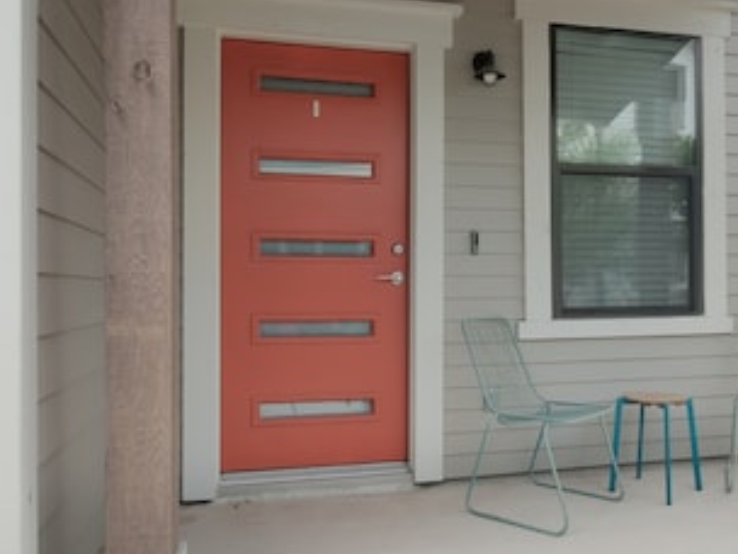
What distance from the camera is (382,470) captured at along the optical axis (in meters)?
3.12

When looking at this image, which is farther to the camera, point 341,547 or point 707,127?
point 707,127

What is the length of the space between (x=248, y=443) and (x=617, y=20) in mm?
2490

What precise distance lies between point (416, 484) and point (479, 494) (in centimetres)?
28

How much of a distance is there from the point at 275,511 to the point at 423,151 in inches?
61.3

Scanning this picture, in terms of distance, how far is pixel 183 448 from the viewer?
9.52 feet

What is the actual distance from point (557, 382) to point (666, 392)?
546 mm

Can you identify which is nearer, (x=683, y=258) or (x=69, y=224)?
(x=69, y=224)

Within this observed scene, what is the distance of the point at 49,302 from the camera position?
1.80 metres

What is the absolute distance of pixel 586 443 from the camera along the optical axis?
3.31 metres

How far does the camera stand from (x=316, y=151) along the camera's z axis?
10.2ft

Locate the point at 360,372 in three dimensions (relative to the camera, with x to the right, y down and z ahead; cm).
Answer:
(-3, 41, 313)

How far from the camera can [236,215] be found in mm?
3044

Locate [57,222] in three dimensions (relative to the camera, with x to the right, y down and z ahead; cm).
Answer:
(-75, -13, 187)

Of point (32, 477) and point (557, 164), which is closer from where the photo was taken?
point (32, 477)

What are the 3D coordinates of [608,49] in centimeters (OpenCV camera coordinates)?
(111, -104, 341)

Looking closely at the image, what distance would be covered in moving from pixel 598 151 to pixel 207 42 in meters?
1.76

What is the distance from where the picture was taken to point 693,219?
347 centimetres

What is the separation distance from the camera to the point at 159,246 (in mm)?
1614

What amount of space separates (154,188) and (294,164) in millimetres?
1517

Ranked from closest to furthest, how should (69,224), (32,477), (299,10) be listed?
(32,477), (69,224), (299,10)

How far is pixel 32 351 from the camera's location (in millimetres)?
1547

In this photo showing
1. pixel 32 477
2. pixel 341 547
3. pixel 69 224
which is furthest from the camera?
pixel 341 547
